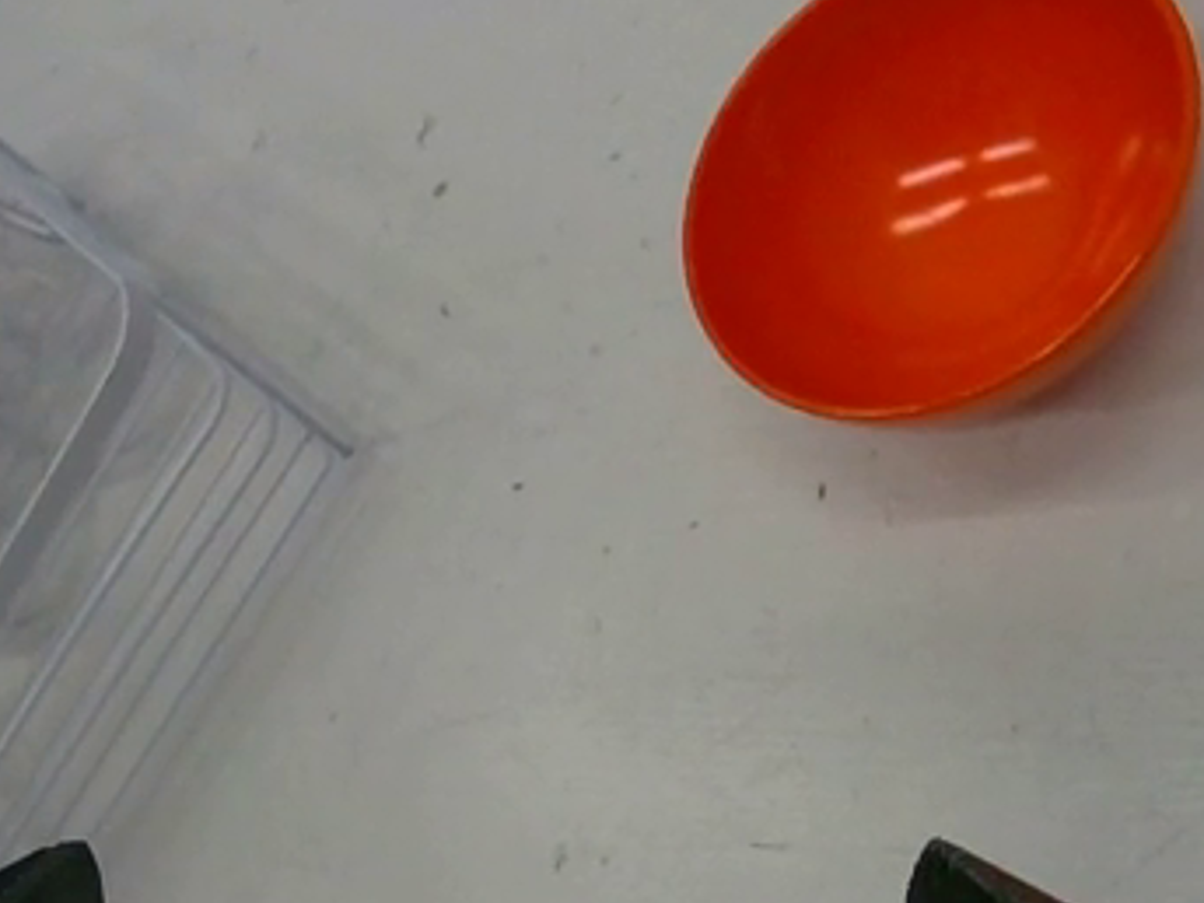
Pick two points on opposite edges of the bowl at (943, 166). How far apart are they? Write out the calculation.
Actual size ≈ 10.9 cm
Edges: (698, 171), (1191, 171)
Size in the image = 1191 − 698 = 493 px
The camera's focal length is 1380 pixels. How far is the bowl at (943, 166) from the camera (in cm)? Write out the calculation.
Distance from the camera = focal length × actual size / size in the image = 1380 × 10.9 / 493 = 30.5 cm
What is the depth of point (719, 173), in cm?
32.3
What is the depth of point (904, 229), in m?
0.324
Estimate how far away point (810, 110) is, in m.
0.322
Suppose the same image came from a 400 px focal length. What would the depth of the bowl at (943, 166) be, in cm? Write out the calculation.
Distance from the camera = focal length × actual size / size in the image = 400 × 10.9 / 493 = 8.8 cm
